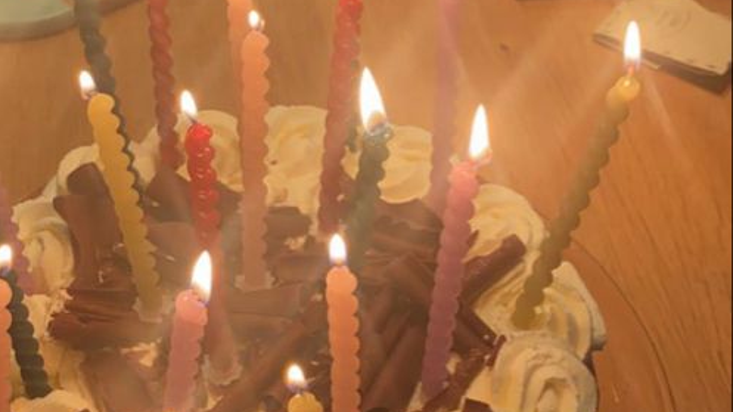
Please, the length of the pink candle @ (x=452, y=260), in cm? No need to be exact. 12
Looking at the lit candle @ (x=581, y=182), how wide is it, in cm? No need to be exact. 1
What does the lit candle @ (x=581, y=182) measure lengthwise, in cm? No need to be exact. 13
